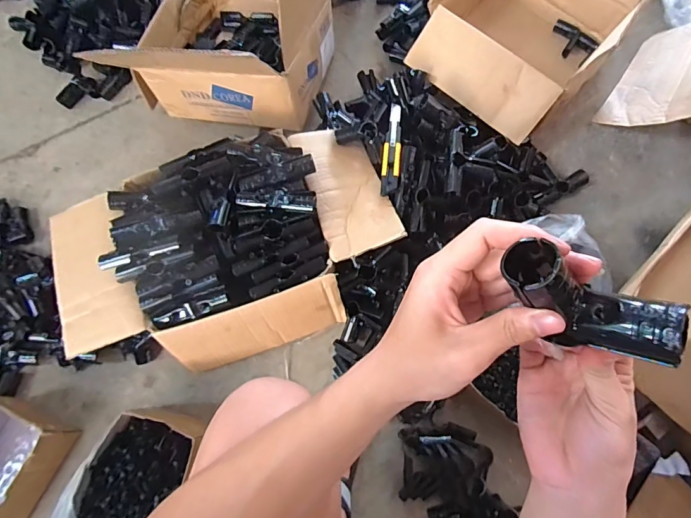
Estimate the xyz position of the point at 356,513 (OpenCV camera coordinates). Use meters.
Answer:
(0.020, 0.428, 0.702)

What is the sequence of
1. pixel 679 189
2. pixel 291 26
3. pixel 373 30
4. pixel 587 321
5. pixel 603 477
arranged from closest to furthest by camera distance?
pixel 587 321 → pixel 603 477 → pixel 291 26 → pixel 679 189 → pixel 373 30

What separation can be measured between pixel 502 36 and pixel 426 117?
0.456 metres

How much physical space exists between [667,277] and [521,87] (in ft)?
1.484

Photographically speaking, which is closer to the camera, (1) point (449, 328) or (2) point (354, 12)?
(1) point (449, 328)

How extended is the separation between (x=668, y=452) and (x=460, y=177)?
60.1cm

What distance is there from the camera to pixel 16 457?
771 mm

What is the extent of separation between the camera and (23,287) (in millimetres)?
817

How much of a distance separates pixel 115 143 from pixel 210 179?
0.367 m

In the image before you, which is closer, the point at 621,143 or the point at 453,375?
the point at 453,375

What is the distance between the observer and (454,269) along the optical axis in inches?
9.59

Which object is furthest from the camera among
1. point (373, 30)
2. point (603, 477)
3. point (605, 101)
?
point (373, 30)

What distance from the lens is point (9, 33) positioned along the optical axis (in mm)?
1091

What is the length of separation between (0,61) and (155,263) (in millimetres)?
805

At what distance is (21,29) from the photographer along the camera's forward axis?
107.3 centimetres

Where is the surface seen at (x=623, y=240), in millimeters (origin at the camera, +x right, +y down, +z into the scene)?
(576, -38, 817)

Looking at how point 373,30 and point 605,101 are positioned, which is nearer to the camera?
point 605,101

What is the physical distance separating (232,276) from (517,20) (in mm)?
922

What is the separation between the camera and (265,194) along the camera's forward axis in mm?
703

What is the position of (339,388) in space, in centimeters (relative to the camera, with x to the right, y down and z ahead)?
(-0.3, 8.8, 28.4)

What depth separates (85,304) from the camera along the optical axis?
0.705m

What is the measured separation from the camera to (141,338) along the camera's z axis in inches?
31.81

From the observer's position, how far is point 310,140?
2.552 feet
